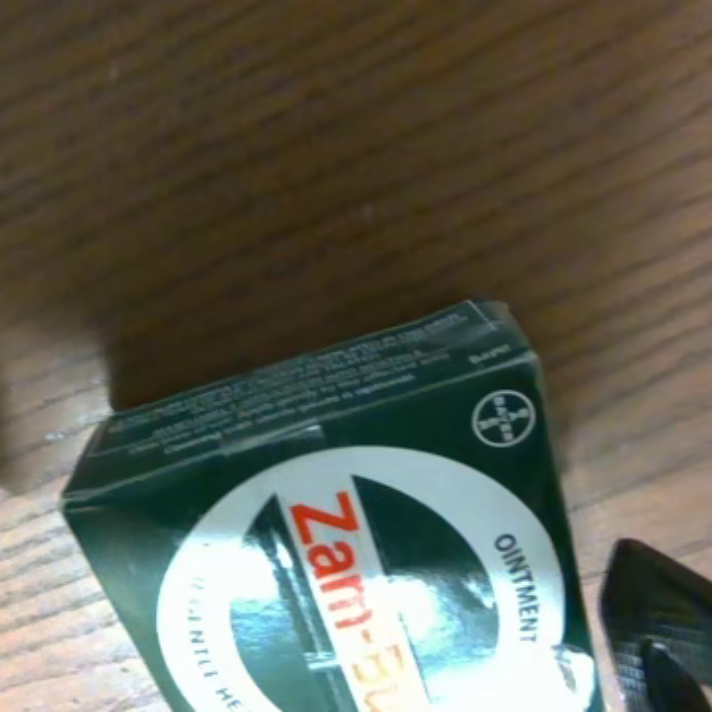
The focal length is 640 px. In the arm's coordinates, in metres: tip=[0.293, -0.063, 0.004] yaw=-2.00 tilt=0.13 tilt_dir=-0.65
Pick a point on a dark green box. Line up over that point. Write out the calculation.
Dark green box: at (315, 507)
Where the gripper would land: (287, 588)
Error right in the image ≈ 0.003 m
Error up in the image ≈ 0.020 m
Image right, in the arm's axes = (cos(yaw), sin(yaw)) = (cos(-2.00), sin(-2.00)) = (-0.416, -0.909)
Image up, in the arm's axes = (-sin(yaw), cos(yaw)) = (0.909, -0.416)
Move = error right · image right + error up · image up = 0.003 · (-0.416, -0.909) + 0.020 · (0.909, -0.416) = (0.017, -0.011) m
New position = tip + move = (0.293, -0.063) + (0.017, -0.011) = (0.310, -0.074) m
Length of the move = √(0.017² + (-0.011)²) = 0.02025 m
Lined up to begin with (within 0.02 m)? 0.02025 ≥ 0.02, so no
